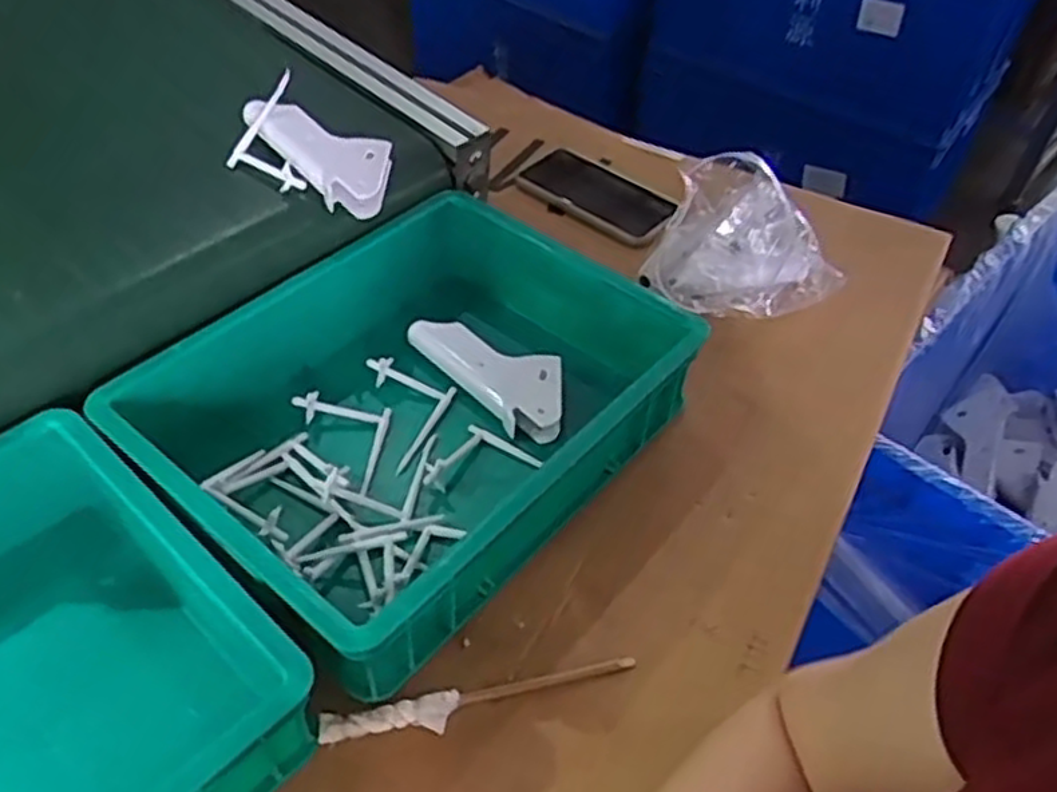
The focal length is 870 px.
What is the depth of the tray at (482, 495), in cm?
60.7
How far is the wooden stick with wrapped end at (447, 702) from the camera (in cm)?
51.1
